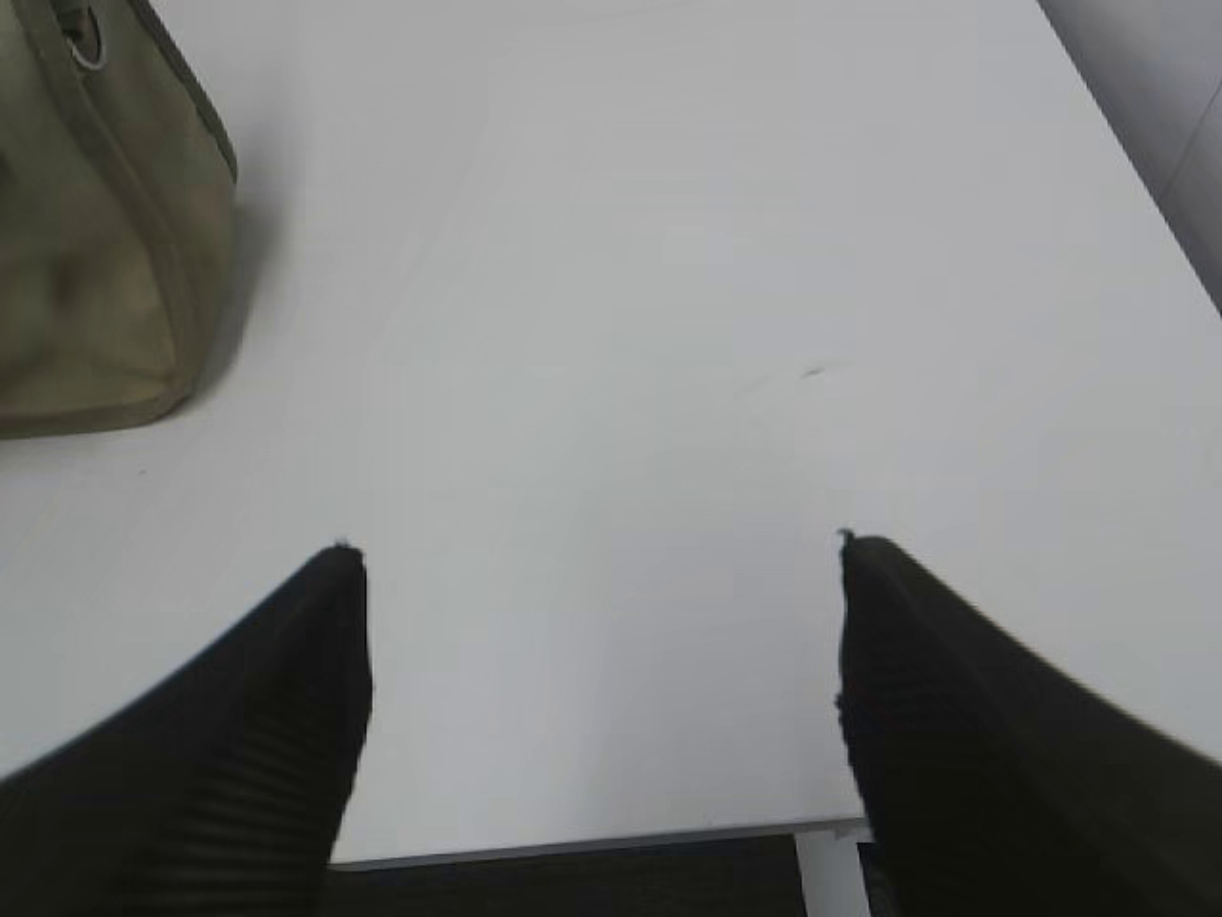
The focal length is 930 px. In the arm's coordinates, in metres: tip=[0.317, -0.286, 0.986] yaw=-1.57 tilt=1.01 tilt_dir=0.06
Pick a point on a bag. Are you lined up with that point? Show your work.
Bag: pixel (117, 153)
Spot straight below the gripper: (656, 862)
Error right in the image ~ -0.181 m
Error up in the image ~ 0.224 m
Image right, in the arm's axes = (cos(yaw), sin(yaw)) = (cos(-1.57), sin(-1.57)) = (0.001, -1.000)
Image up, in the arm's axes = (-sin(yaw), cos(yaw)) = (1.000, 0.001)
Move = error right * image right + error up * image up = -0.181 * (0.001, -1.000) + 0.224 * (1.000, 0.001) = (0.224, 0.181) m
New position = tip + move = (0.317, -0.286) + (0.224, 0.181) = (0.541, -0.105) m
Length of the move = sqrt(0.224**2 + 0.181**2) = 0.288 m
Lined up (within 0.02 m)? 0.288 >= 0.02, so no
